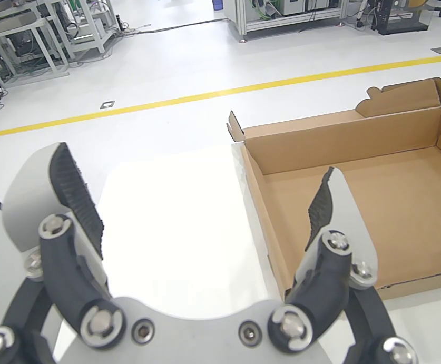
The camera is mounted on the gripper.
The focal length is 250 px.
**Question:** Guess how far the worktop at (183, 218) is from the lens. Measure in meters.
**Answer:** ~0.4 m

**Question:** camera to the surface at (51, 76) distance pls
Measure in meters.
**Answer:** ~2.9 m

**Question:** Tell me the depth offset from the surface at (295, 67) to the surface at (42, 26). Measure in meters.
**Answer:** ~0.5 m

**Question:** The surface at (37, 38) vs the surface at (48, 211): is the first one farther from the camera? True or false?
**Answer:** True

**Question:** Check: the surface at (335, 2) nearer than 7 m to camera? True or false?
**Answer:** True

